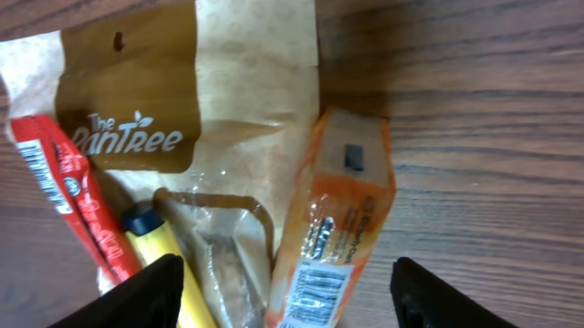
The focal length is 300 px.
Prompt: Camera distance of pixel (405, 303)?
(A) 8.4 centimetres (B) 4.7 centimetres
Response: (A)

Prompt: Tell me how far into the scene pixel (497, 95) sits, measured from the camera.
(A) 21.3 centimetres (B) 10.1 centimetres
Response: (B)

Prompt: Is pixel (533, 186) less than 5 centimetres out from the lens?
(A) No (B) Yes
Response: (A)

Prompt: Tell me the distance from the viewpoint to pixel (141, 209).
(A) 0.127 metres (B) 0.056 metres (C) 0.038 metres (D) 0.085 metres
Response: (A)

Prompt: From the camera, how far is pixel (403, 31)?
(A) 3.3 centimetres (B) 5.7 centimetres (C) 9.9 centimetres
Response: (C)

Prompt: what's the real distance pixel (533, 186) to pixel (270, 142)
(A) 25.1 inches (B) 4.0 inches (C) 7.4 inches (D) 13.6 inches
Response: (B)

